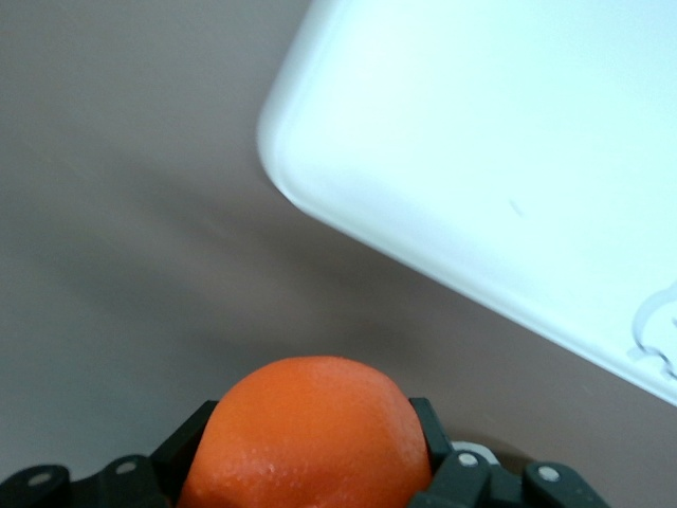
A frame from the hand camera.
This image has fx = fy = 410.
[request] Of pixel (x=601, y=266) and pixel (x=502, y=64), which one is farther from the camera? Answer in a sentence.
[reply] As for pixel (x=502, y=64) and pixel (x=601, y=266), the farther away is pixel (x=601, y=266).
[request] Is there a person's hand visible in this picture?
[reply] No, there is no hand in view.
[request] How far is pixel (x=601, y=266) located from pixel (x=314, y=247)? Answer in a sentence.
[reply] Taking depth into account, pixel (x=601, y=266) and pixel (x=314, y=247) are 16.9 centimetres apart.
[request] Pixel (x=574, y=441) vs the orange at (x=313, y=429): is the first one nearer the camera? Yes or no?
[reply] No.
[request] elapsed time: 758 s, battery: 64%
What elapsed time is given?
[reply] The elapsed time is 758 seconds.
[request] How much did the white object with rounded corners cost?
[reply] I can't tell what it cost from a photo.
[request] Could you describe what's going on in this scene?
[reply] A black gripper at the bottom of the view is holding a round orange fruit above a grayish surface. A bright white object with a rounded corner and a faint drawing near its edge fills the upper right.
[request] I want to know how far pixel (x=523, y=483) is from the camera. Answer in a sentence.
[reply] The distance from the camera to pixel (x=523, y=483) is 10.3 centimetres.
